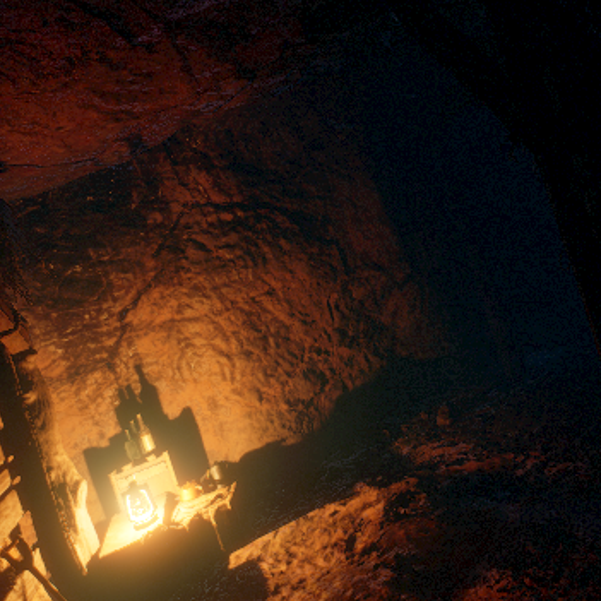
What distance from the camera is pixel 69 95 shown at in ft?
15.3

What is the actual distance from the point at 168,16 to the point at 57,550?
15.0ft

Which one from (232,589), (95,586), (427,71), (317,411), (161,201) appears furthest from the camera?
(317,411)

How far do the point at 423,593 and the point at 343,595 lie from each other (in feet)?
1.99

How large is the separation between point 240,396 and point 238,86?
12.9ft

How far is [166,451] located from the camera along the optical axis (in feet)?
21.8

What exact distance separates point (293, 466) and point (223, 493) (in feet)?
4.39

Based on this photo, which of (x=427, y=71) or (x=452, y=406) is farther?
(x=452, y=406)

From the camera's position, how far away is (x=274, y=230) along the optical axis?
747 cm

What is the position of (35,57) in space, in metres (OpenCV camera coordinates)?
(-1.77, -1.64, 3.69)

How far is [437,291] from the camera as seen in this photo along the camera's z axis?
27.0ft

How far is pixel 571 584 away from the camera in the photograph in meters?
3.68

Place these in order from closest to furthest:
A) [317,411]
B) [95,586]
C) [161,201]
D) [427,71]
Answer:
[95,586] → [427,71] → [161,201] → [317,411]

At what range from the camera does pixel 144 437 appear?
676cm

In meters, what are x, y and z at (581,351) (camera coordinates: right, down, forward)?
(4.10, 0.74, 7.78)

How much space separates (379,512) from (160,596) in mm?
2219

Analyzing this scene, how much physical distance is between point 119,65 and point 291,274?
3955mm

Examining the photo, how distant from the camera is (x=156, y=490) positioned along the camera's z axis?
21.9ft

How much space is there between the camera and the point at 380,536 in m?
4.94

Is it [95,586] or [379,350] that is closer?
[95,586]

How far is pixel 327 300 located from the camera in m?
7.85

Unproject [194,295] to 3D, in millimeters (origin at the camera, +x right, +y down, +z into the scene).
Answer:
(-1360, -91, 7298)

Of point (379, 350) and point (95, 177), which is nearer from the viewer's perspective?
point (95, 177)
